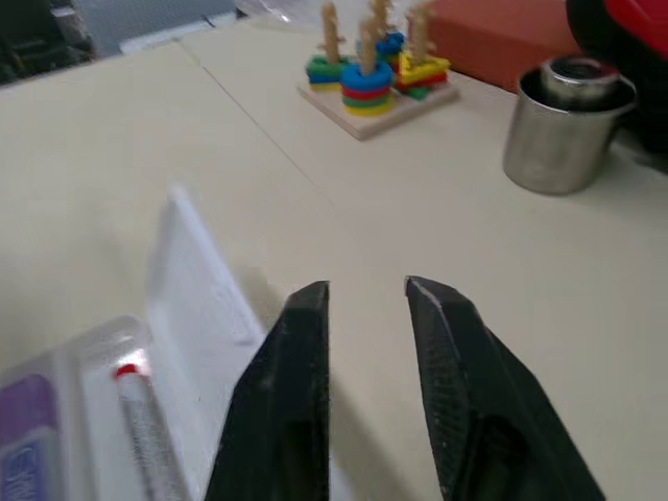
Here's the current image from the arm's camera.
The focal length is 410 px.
How far from the camera would you say point (165, 372) is? Reply in plain English. It's roughly 239 mm from the lens.
Estimate depth: point (528, 140). Reply in plain English. Its depth is about 325 mm.
Tell me: point (333, 50) or point (138, 459), which is nearer the camera? Reply in plain English. It looks like point (138, 459) is nearer.
